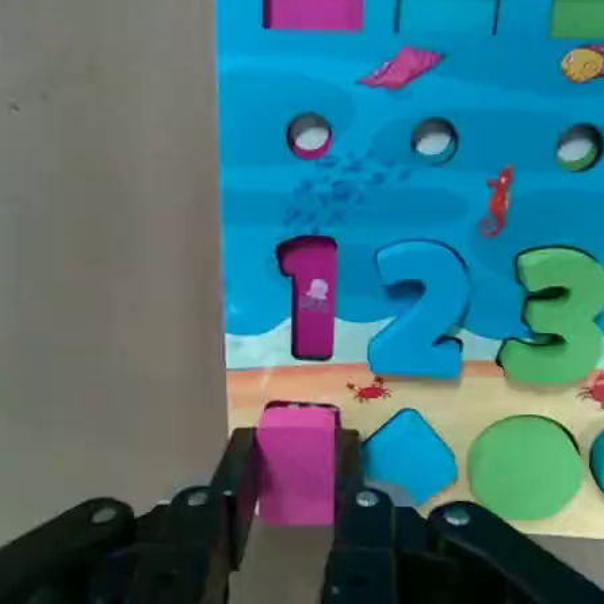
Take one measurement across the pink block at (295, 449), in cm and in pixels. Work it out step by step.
Real size ≈ 3.4 cm
Endpoints: (294, 525), (297, 404)
Apparent size = √((297 - 294)² + (525 - 404)²) = 121 px
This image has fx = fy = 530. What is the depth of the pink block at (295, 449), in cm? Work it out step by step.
Depth = focal length · real size / apparent size = 530 · 3.4 / 121 = 14.9 cm
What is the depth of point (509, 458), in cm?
15.4
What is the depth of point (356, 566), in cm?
8.0
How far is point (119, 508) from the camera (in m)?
0.11
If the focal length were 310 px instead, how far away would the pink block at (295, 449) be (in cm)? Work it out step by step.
Depth = focal length · real size / apparent size = 310 · 3.4 / 121 = 8.7 cm
